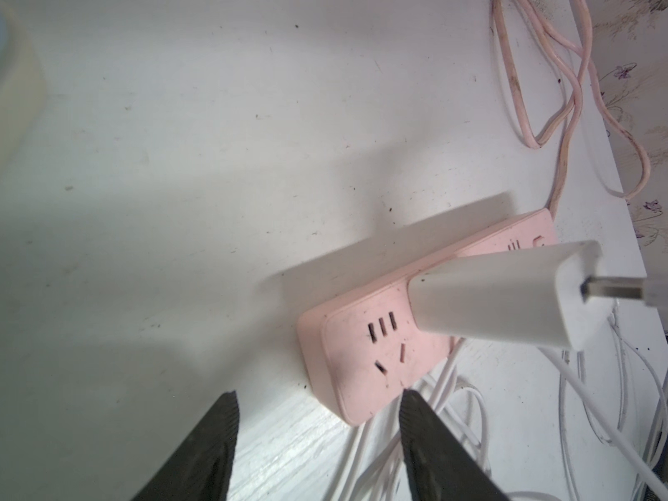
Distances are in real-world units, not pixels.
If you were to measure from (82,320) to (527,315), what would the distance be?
145mm

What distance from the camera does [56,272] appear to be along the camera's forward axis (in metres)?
0.09

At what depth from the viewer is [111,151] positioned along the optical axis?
0.10m

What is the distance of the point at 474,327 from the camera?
4.35 inches

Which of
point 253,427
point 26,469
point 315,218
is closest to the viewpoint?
point 26,469

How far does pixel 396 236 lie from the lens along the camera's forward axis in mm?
174

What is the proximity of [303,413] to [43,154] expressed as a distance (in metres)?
0.14

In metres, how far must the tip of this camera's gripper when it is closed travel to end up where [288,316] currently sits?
0.04

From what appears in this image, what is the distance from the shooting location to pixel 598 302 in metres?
0.10

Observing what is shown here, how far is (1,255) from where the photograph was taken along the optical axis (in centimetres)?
8.1

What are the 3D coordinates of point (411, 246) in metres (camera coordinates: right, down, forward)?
(0.048, -0.003, 0.180)

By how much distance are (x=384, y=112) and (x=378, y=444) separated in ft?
0.59

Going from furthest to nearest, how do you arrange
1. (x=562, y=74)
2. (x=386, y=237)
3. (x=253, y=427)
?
(x=562, y=74) → (x=386, y=237) → (x=253, y=427)

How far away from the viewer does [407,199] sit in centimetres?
18.4

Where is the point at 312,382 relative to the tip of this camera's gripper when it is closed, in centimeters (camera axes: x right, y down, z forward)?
(-0.6, 0.6, 3.1)

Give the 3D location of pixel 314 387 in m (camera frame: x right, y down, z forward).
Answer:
(-0.009, 0.058, 0.127)

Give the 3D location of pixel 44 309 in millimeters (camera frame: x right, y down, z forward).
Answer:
(-91, 17, 85)

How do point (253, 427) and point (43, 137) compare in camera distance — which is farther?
point (253, 427)

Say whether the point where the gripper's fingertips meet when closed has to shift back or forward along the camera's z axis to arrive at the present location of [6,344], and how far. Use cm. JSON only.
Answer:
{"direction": "back", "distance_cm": 1.7}

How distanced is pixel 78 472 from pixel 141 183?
9.1 centimetres

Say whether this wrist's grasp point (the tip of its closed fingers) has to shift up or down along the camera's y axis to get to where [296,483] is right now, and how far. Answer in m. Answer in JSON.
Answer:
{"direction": "down", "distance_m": 0.045}

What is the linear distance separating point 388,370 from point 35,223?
0.450 feet

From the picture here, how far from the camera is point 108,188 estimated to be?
0.321 ft

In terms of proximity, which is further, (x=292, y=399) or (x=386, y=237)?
(x=386, y=237)

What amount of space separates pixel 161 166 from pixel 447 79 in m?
0.22

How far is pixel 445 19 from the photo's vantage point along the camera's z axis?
239 millimetres

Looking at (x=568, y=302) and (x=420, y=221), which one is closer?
(x=568, y=302)
